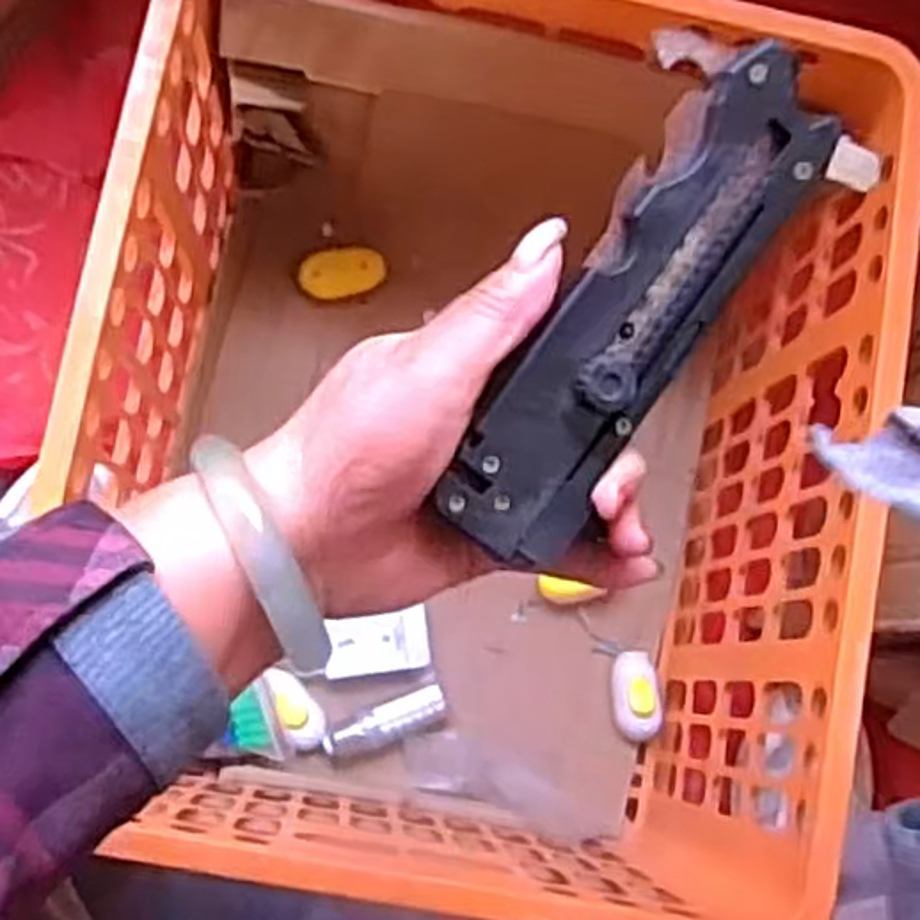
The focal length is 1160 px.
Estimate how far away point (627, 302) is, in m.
0.330
